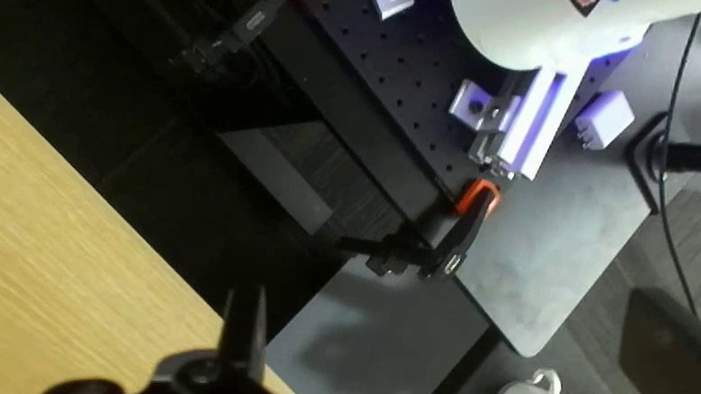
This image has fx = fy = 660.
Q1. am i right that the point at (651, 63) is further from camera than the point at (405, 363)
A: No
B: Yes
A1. A

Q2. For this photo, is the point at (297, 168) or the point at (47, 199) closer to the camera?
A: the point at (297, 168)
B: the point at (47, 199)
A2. B

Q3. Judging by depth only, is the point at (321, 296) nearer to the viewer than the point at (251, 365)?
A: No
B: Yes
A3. A

